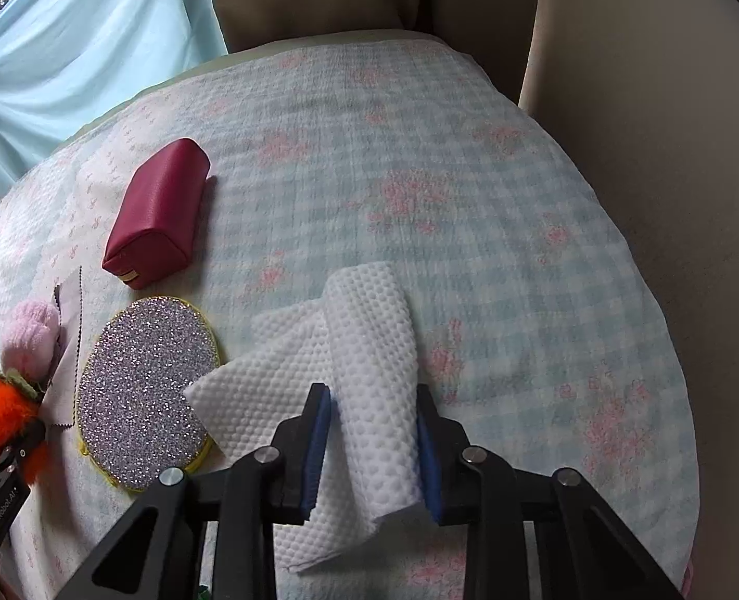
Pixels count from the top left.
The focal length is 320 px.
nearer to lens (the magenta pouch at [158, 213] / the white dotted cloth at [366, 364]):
The white dotted cloth
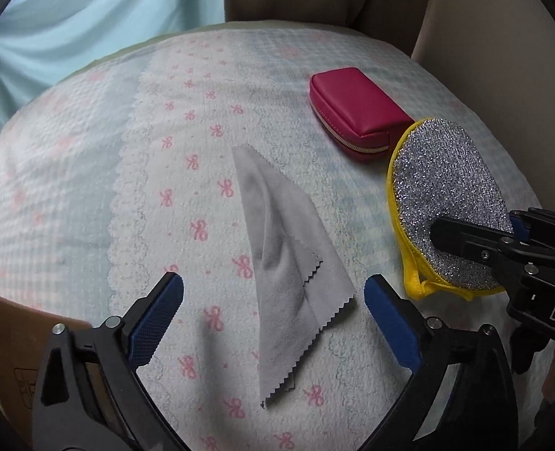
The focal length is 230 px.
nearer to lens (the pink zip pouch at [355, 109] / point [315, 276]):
Point [315, 276]
